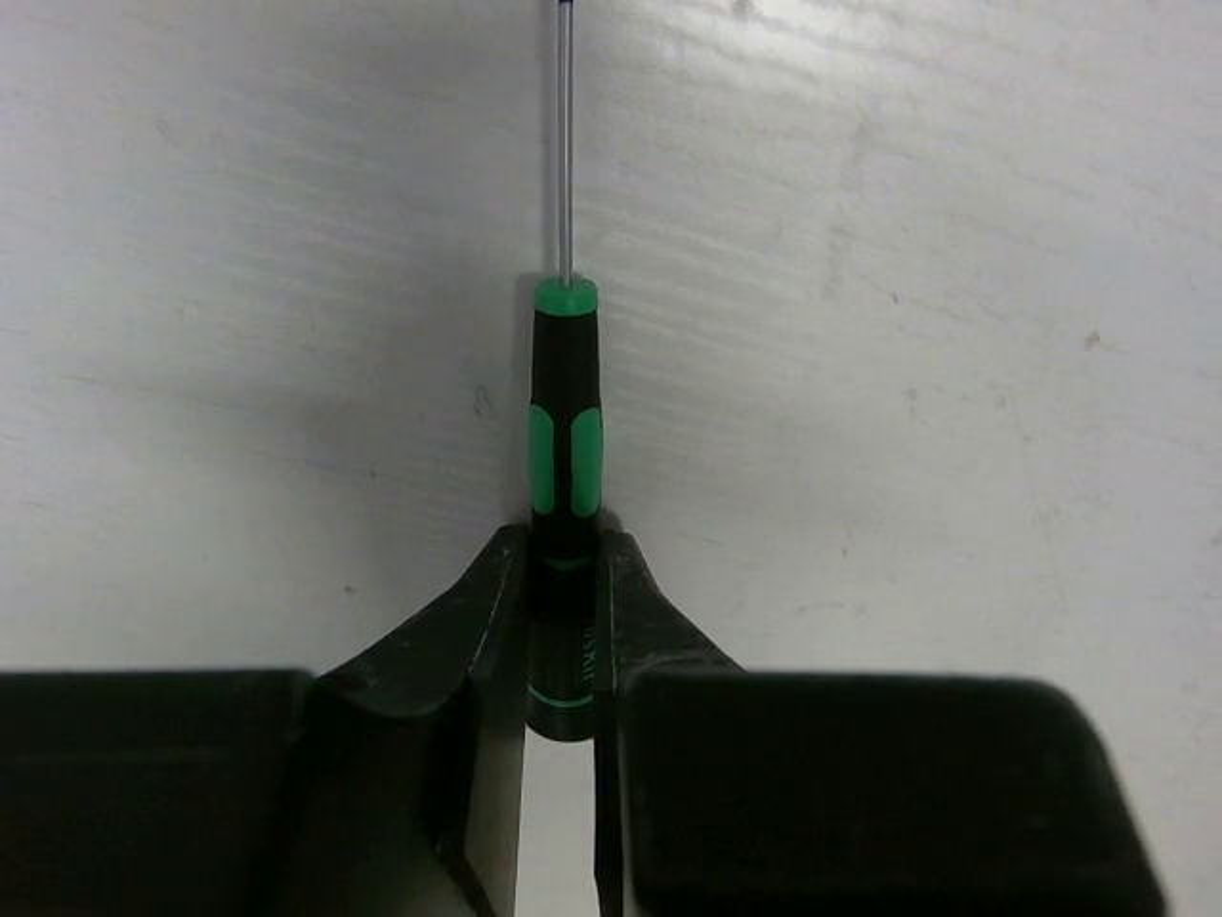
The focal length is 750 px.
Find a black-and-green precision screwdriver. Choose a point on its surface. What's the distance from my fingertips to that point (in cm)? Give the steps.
Where the fingertips would meet: pixel (569, 550), depth ≈ 14.9 cm
Black-and-green precision screwdriver: pixel (566, 402), depth ≈ 12.1 cm
Ahead = object depth - fingertip depth = 12.1 - 14.9 = -2.8 cm
Right of the fingertips ≈ 0.0 cm
Down from the fingertips ≈ -2.7 cm
Total distance = √(ahead² + right² + down²) = √((-2.8)² + 0.0² + (-2.7)²) = 3.9 cm
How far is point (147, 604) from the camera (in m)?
0.15
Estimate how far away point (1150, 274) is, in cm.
13.2
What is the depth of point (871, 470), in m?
0.15
